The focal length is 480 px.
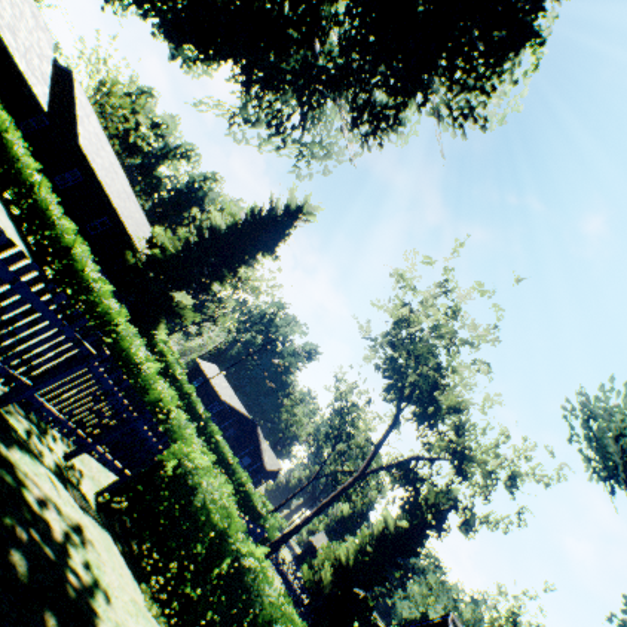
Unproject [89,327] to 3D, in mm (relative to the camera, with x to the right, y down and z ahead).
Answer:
(-2742, 183, 6054)

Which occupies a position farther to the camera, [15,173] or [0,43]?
[15,173]

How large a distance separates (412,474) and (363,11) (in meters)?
25.0

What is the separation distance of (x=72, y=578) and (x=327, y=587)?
36768 mm

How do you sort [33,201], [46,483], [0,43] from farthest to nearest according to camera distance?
[33,201]
[0,43]
[46,483]

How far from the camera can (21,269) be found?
4.82m

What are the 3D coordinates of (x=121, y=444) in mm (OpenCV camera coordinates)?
(-3600, 2491, 9128)

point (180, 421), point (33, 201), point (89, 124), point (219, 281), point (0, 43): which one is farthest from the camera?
point (219, 281)

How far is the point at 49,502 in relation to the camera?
5257 millimetres

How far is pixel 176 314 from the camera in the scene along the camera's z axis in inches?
1546

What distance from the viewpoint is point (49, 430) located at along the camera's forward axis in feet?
33.2

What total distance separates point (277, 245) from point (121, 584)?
39.1 meters

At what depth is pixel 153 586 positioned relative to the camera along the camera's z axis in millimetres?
10132

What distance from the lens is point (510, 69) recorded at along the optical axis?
15885mm

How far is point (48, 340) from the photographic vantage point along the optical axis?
581cm

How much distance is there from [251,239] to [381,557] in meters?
28.5

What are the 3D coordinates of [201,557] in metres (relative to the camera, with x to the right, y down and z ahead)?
(-2.43, 5.37, 10.41)

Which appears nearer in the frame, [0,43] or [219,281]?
[0,43]

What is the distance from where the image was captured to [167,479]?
11.5 metres

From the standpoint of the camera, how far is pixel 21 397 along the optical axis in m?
6.17

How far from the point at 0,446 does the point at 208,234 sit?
1526 inches

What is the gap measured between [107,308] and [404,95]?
46.7ft

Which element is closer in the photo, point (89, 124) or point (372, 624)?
point (89, 124)
